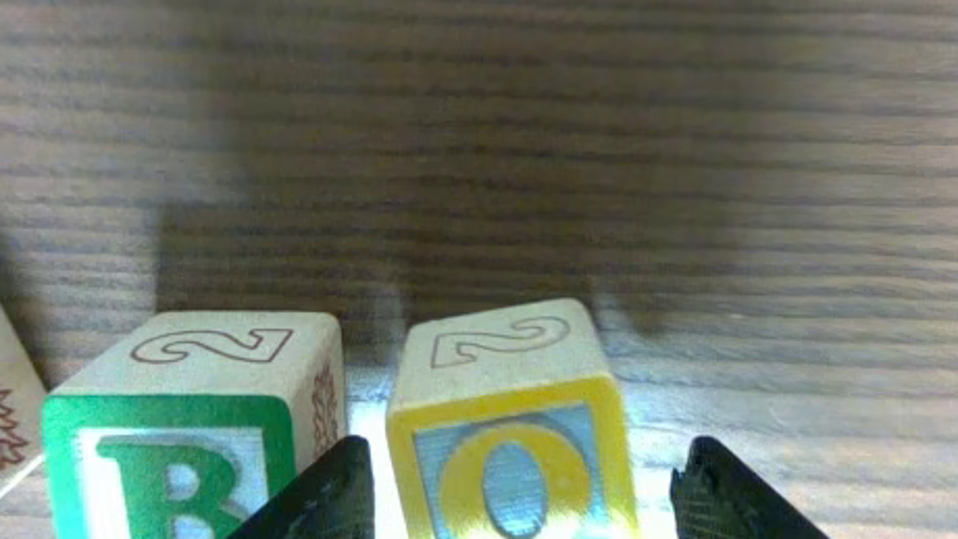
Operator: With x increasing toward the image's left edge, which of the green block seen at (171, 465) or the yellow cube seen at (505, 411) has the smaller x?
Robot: the yellow cube
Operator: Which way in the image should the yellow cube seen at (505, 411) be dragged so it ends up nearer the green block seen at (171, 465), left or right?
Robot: left
